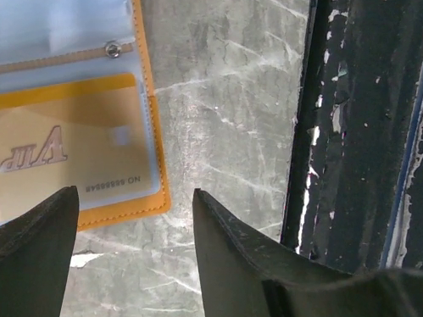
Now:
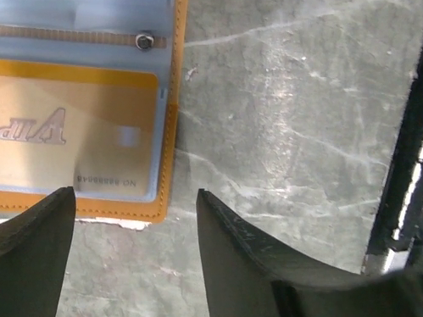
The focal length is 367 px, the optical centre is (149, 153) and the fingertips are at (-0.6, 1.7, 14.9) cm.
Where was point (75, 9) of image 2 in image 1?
[47, 37]
